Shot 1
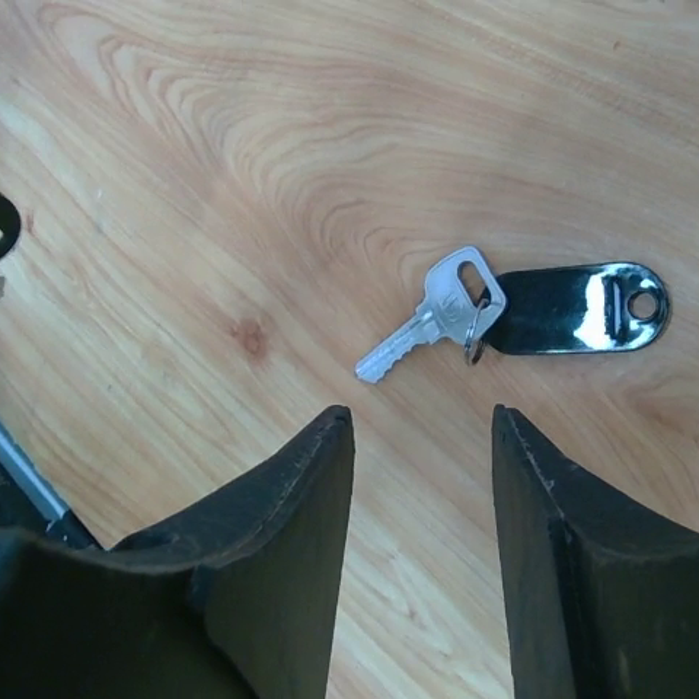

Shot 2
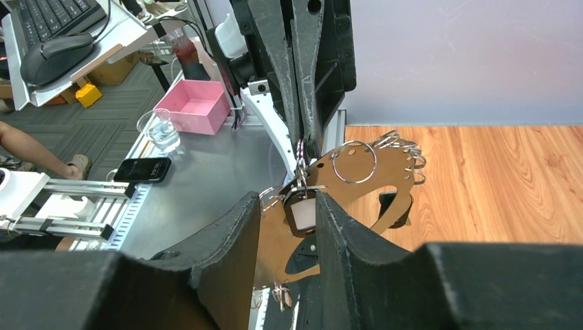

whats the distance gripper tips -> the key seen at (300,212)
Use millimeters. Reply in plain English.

20 millimetres, roughly.

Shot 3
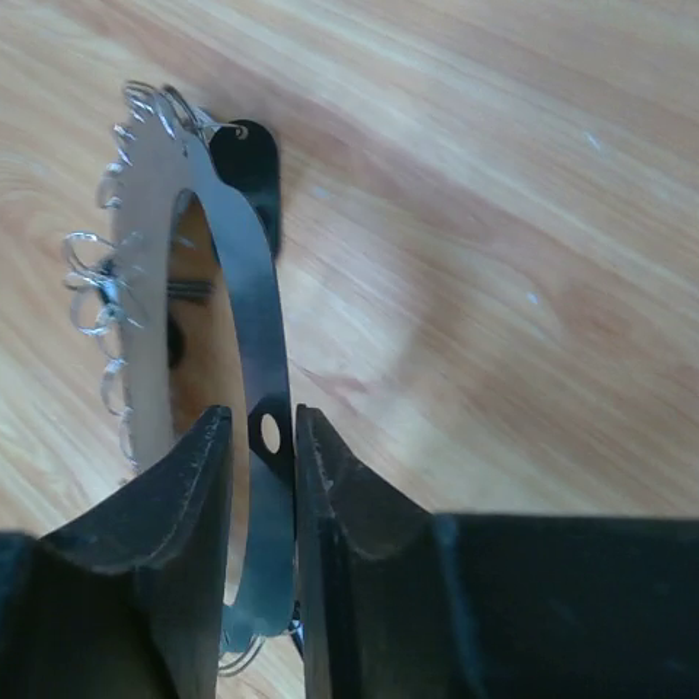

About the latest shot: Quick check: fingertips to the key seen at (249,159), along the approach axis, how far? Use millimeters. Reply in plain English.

85 millimetres along the approach axis.

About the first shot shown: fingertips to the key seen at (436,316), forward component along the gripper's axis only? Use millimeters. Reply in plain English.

36 millimetres from the fingertips.

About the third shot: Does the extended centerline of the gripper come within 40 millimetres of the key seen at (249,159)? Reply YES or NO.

YES.

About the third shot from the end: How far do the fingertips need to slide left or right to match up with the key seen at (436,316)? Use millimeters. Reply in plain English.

About 9 millimetres to the right.

